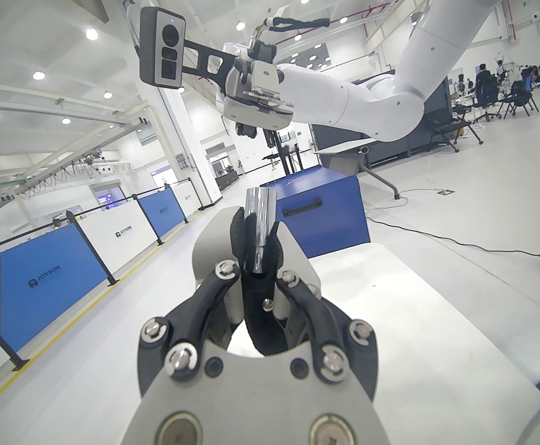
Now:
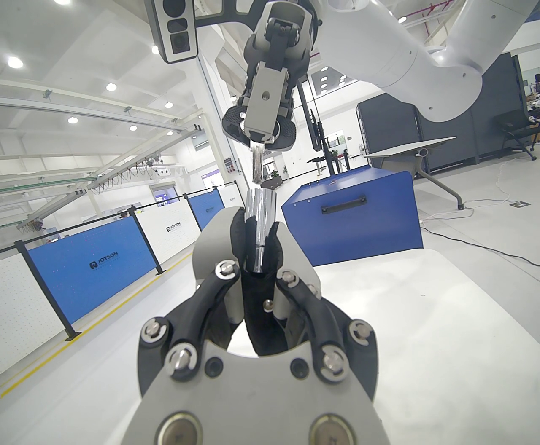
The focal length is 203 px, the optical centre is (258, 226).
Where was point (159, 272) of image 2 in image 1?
[112, 283]
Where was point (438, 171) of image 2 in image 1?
[377, 164]
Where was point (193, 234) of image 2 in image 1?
[147, 239]
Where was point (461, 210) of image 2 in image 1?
[397, 199]
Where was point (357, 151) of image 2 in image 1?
[307, 145]
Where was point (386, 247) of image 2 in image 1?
[340, 242]
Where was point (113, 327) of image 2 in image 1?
[66, 349]
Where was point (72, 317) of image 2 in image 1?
[16, 344]
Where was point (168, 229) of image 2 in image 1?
[117, 234]
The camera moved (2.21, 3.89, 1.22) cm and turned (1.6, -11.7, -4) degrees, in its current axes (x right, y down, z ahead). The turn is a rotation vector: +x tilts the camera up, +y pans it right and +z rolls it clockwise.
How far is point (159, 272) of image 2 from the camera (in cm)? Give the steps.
Same point in image 1: (112, 283)
Lens distortion: too large to triangulate
Estimated depth ≈ 347.7 cm
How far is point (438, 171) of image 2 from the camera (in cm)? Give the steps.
Same point in image 1: (377, 164)
Lens distortion: too large to triangulate
Estimated depth ≈ 345.5 cm
